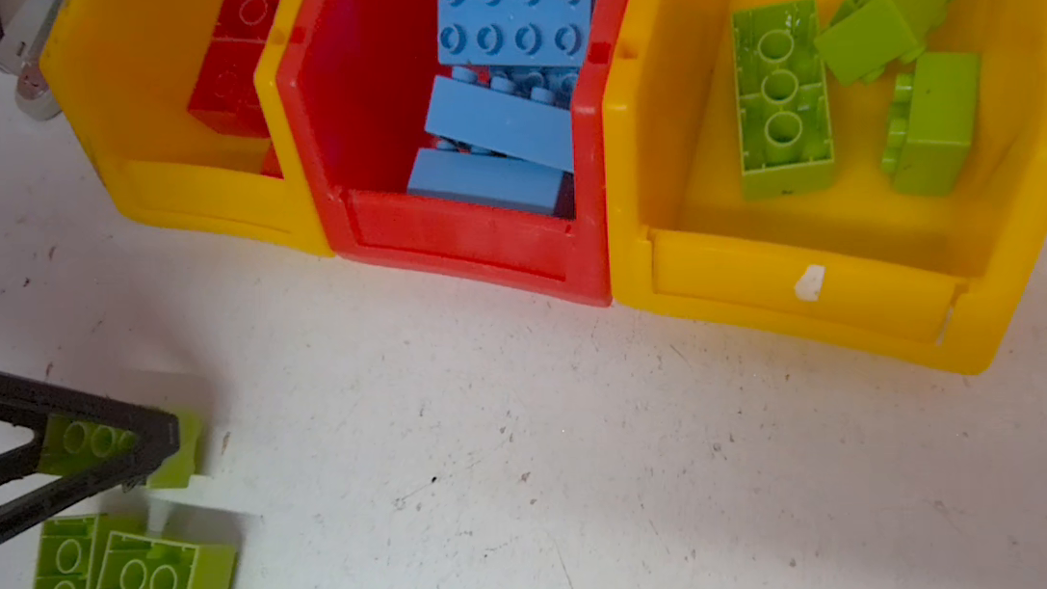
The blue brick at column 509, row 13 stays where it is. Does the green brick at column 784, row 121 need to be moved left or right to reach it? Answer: left
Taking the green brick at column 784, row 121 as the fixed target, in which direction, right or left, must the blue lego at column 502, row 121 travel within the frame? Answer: right
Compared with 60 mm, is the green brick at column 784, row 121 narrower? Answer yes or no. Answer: yes
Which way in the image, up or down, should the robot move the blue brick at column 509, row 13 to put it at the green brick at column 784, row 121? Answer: down
